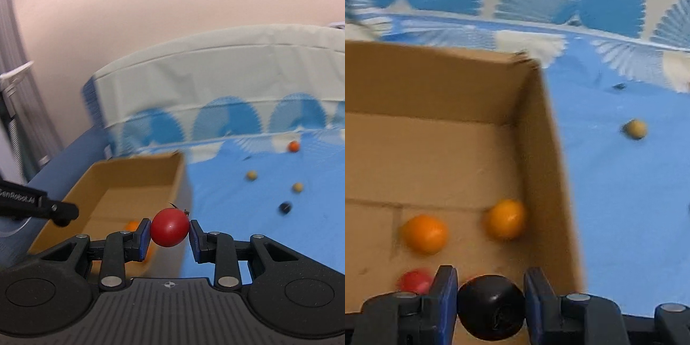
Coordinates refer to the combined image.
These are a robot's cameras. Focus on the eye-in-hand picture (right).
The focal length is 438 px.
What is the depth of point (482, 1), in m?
0.683
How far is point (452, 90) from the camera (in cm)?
49.2
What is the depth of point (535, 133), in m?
0.446
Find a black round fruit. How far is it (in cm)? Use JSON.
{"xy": [491, 306], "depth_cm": 12.7}
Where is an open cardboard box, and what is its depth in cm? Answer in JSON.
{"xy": [364, 61], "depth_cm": 45.6}
